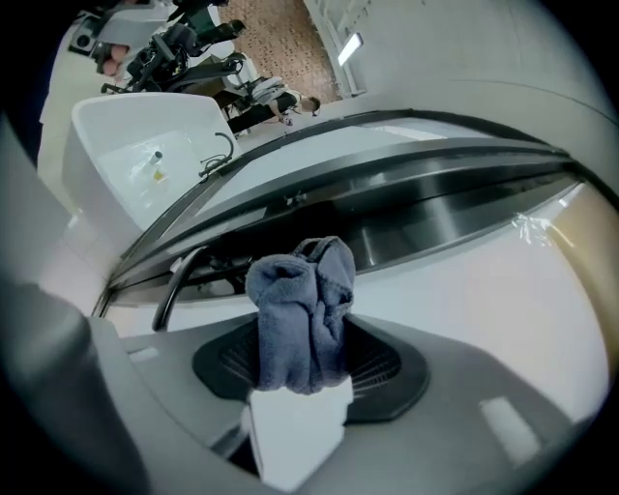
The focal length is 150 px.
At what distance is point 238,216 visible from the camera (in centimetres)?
21.3

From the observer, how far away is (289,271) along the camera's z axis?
0.289 feet

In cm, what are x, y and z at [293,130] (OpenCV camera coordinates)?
(-24.5, -177.1, 195.5)

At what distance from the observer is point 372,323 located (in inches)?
3.24

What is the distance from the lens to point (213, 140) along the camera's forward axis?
115.4 centimetres

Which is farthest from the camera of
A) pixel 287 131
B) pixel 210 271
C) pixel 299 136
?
pixel 287 131

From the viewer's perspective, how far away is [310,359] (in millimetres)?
83

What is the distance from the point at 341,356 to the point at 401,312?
0.207 ft

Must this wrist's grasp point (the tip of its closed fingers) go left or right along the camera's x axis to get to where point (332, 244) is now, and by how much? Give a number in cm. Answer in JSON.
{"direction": "right", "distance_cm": 2.4}

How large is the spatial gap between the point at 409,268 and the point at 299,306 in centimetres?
11.6

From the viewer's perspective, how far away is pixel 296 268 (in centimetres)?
8.9

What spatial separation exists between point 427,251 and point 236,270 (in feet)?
0.743

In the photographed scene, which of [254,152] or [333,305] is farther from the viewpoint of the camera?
[254,152]

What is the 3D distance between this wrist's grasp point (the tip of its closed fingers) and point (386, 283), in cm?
8.5

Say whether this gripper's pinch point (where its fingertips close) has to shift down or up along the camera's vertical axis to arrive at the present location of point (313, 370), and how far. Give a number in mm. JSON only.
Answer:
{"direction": "down", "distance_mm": 36}

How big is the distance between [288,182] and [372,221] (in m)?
0.133

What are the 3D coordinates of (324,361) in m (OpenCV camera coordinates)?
(0.010, 0.081, 0.083)

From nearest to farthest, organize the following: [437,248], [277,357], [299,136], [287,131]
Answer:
[277,357] → [437,248] → [299,136] → [287,131]

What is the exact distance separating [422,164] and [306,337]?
0.815 ft

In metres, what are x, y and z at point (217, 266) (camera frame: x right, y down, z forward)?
(-0.129, 0.033, 0.184)

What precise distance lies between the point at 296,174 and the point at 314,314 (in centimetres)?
20.8

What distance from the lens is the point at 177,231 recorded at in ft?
0.860

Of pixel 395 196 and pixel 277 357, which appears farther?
pixel 395 196

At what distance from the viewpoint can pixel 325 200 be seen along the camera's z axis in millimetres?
168

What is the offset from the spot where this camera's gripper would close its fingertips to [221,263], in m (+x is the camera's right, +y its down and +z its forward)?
(-0.116, -0.024, 0.079)

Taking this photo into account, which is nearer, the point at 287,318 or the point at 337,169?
the point at 287,318

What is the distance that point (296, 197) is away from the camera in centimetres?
19.3
